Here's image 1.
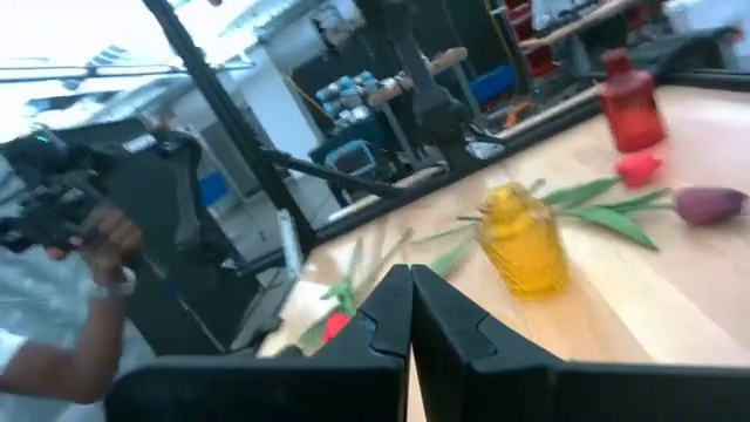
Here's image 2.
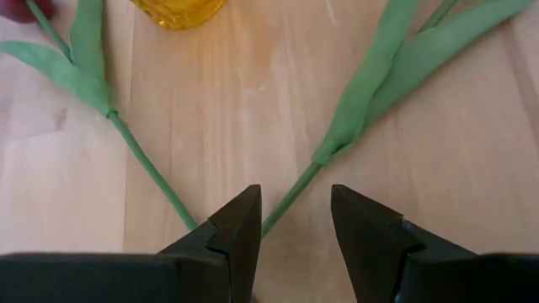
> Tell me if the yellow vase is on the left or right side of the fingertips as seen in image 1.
Right.
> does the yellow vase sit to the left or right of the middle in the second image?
Left.
